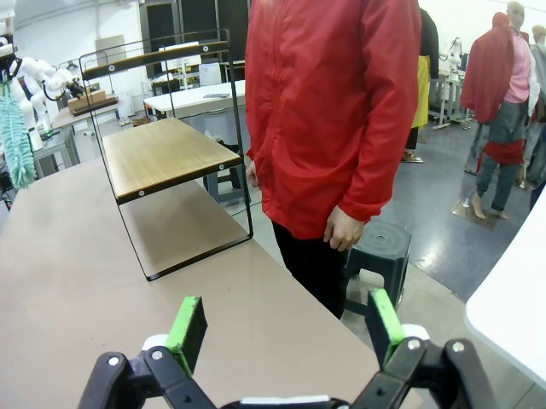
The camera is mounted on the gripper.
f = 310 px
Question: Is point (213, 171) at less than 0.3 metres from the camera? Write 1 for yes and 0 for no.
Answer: 0

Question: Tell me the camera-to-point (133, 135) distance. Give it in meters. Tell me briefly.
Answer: Depth: 0.66 metres.

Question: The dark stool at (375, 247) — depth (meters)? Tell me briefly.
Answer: The dark stool at (375, 247) sits about 1.22 metres away.

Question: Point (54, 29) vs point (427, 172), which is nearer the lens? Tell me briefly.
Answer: The nearer one is point (427, 172).

